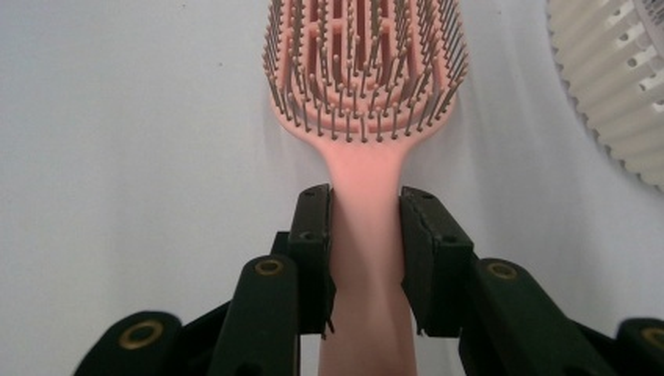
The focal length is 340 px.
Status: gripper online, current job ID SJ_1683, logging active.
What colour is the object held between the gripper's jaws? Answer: The object between the jaws is pink.
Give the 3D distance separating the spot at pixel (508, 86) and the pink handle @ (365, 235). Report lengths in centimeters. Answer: ~10.4cm
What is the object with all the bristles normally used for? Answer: Brushing or detangling hair
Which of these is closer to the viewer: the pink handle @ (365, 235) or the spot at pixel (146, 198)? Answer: The pink handle @ (365, 235)
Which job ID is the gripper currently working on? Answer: The current job ID is SJ_1683.
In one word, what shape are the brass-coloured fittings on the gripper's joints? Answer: Round
